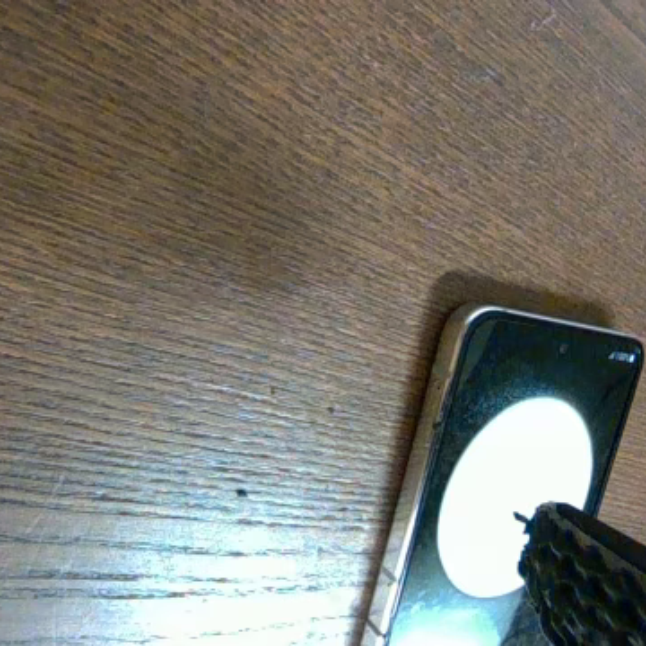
Operator: fingertips to the phone located at (532,383), forward component along the approach axis only?
Robot: ~5.5 cm
Operator: The phone located at (532,383) sideways from the fingers: how far?
Robot: right: 6.7 cm
